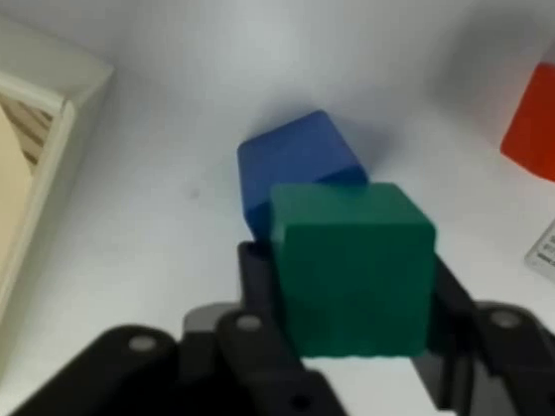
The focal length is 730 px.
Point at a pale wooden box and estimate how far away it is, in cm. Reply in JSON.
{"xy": [23, 258], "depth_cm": 17.1}
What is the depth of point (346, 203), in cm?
15.2
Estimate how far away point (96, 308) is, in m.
0.247
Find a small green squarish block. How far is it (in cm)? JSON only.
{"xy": [357, 273], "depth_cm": 14.2}
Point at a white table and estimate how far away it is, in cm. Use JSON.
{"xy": [162, 258], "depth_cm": 24.0}
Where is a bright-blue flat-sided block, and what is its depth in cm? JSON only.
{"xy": [295, 154], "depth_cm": 19.3}
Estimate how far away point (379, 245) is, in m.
0.140
